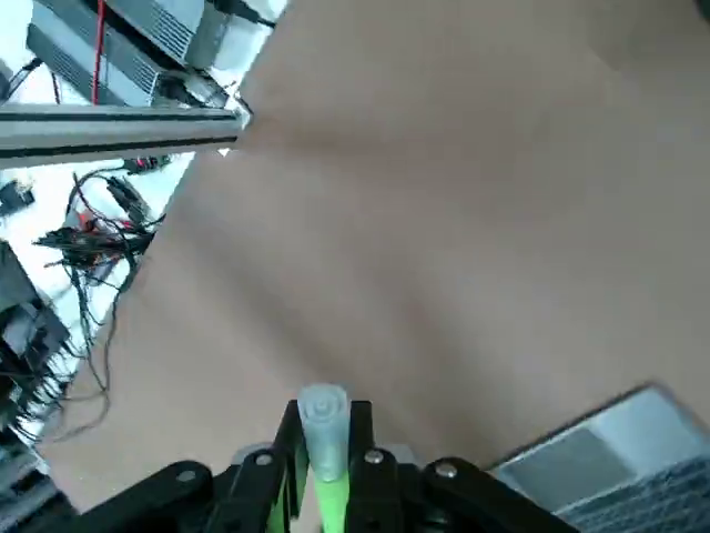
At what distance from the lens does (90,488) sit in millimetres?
1098

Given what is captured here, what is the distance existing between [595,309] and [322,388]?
0.433 meters

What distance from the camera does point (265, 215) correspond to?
618mm

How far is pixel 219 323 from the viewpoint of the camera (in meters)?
0.724

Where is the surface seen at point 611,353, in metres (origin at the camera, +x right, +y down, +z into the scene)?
(0.288, 0.096, 0.480)

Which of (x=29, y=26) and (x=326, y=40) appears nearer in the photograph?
(x=326, y=40)

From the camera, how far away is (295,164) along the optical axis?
1.882 ft

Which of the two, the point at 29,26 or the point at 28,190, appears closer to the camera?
the point at 29,26

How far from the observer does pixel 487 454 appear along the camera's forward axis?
585 millimetres

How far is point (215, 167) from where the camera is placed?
0.629 meters

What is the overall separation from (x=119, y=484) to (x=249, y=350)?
2.097 ft

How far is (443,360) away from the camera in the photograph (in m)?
0.570

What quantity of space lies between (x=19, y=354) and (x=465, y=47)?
109.5 centimetres

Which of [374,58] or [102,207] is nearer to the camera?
[374,58]

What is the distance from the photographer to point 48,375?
0.987 meters

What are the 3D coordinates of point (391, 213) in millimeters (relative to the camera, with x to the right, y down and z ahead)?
(43, -68, 539)

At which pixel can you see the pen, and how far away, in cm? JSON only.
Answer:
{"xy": [323, 441], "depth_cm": 13.6}

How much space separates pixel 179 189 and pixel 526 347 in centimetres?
55.2
